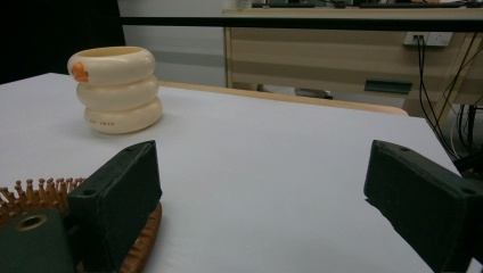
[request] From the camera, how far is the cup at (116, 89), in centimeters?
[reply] Roughly 29.6 centimeters.
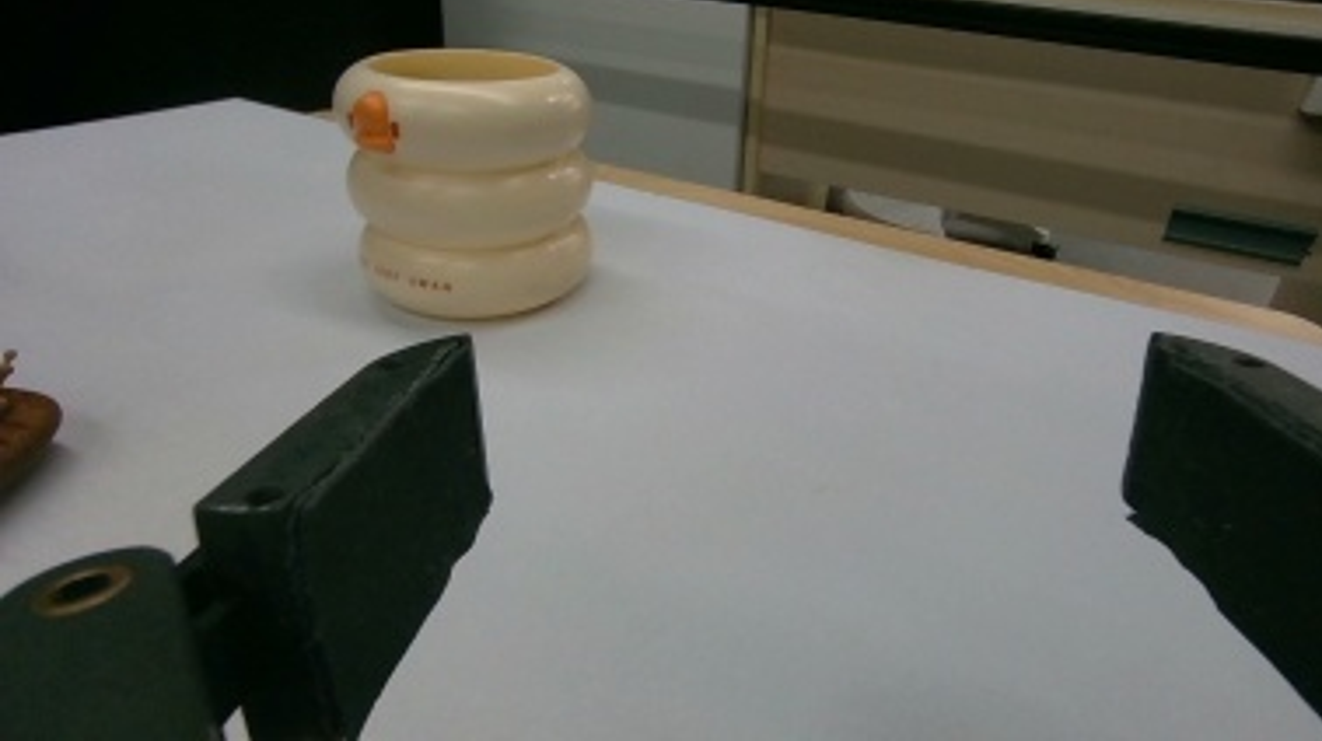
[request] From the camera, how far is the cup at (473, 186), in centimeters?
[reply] Roughly 29.6 centimeters.
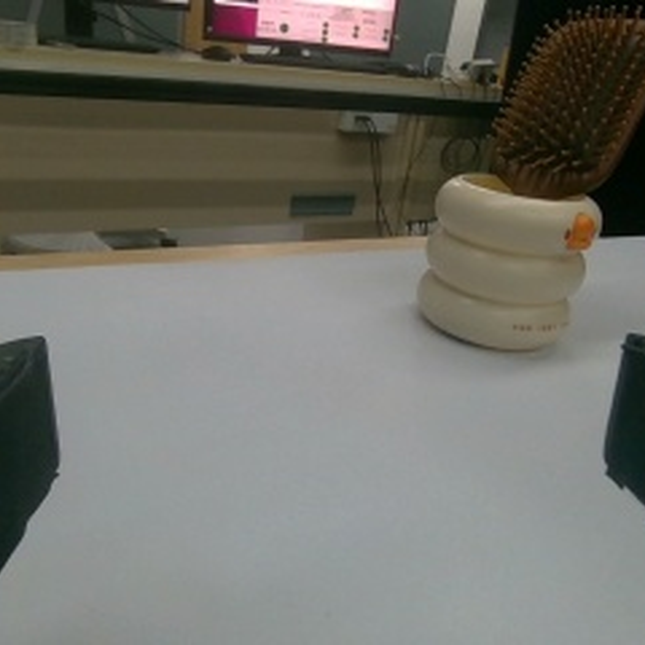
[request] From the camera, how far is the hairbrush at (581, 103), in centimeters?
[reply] Roughly 36.6 centimeters.
